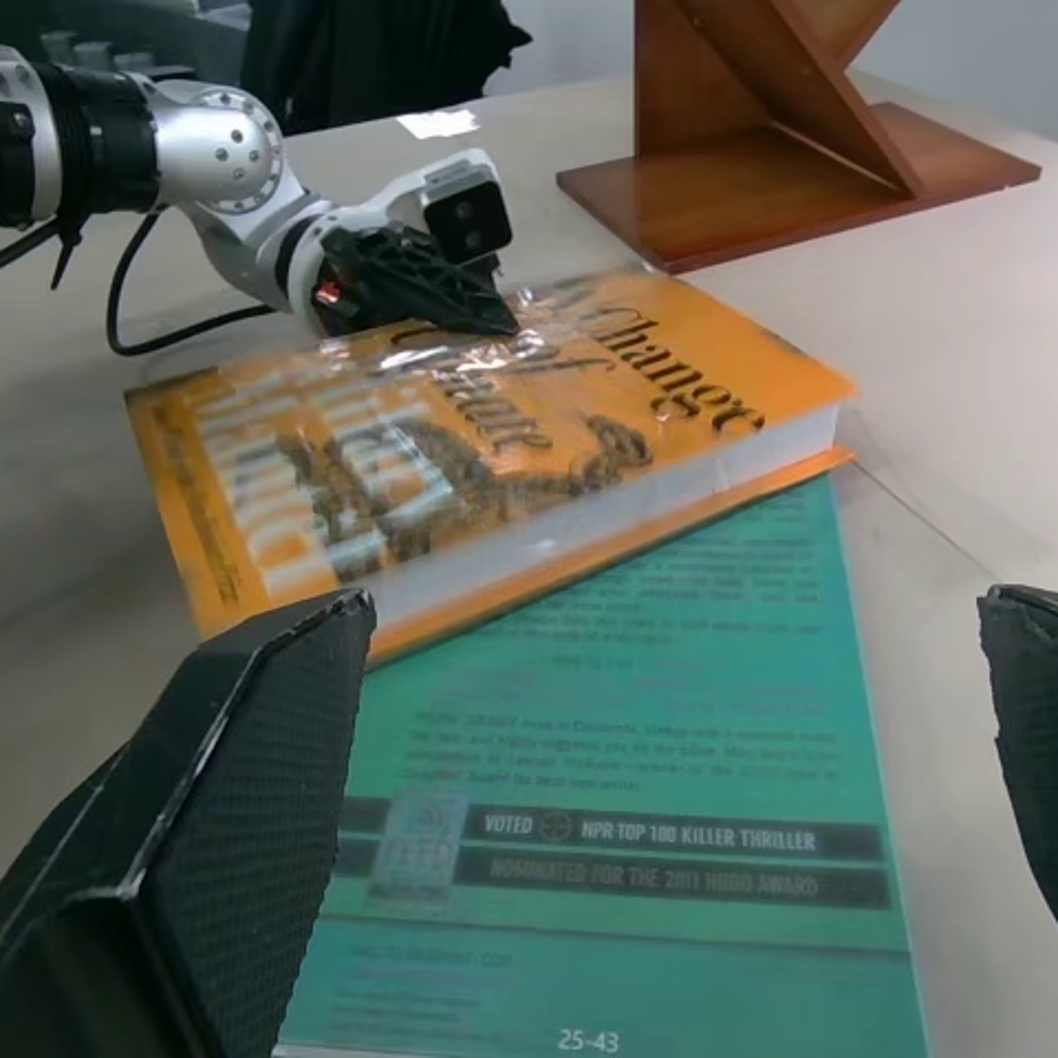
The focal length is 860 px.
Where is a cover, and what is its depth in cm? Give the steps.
Location: (325, 468)
Edges: (173, 543), (833, 375)
Size in pixels = sqrt((833 - 173)**2 + (543 - 375)**2) = 681 px
True size ~ 22.4 cm
Distance from the camera = focal length * true size / size in pixels = 860 * 22.4 / 681 = 28.3 cm
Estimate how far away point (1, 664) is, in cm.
29.7
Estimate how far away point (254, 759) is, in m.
0.068
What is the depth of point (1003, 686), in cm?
9.4
